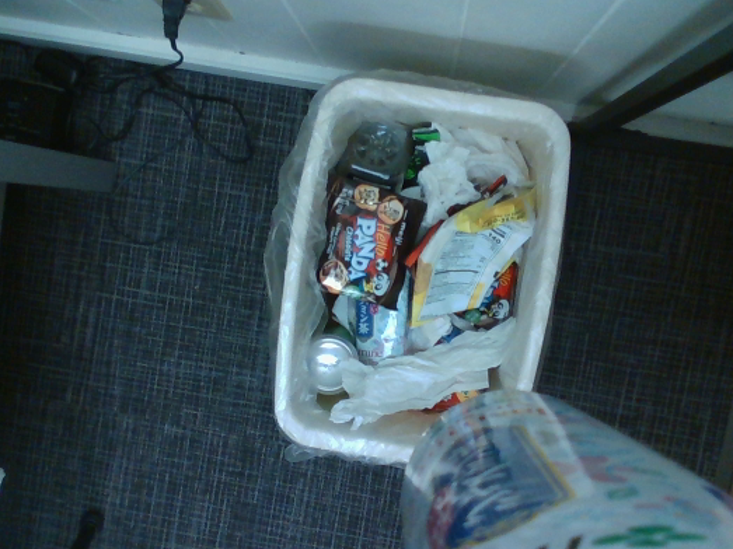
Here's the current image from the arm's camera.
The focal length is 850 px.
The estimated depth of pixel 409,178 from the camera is 825 mm.
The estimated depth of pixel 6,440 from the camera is 1000 mm.
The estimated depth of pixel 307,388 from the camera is 849 mm.
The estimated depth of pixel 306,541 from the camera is 994 mm.
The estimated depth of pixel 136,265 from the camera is 973 mm.
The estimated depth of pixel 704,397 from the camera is 964 mm.
